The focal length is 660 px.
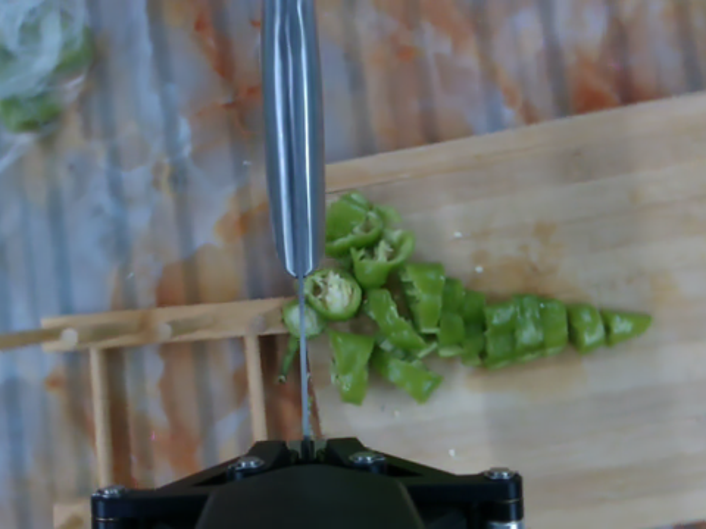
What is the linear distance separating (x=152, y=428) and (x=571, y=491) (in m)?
0.253

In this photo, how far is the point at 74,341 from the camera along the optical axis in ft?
1.009

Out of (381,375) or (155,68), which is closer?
(381,375)

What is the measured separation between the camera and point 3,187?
418 millimetres

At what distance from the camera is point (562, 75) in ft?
1.376

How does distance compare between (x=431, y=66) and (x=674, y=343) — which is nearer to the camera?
(x=674, y=343)

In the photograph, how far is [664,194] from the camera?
398 mm

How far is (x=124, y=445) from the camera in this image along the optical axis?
0.407 metres

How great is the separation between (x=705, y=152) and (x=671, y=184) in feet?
0.089

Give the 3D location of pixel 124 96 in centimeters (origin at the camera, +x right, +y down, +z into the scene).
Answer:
(-14.7, -10.8, 42.1)

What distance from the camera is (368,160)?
0.401m

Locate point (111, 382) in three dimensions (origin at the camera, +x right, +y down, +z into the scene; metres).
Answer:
(-0.152, 0.074, 0.409)

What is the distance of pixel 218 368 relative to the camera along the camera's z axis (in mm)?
409

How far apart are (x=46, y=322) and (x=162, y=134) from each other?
0.139 metres

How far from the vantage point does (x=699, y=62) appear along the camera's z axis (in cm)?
41.9

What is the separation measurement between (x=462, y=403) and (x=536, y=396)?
42mm

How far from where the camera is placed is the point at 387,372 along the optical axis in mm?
385

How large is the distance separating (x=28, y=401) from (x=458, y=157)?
0.307 meters

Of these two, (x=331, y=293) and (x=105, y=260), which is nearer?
(x=331, y=293)

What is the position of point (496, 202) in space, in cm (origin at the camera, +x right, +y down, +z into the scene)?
(8.4, -3.7, 39.9)

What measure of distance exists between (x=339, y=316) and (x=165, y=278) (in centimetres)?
11.7
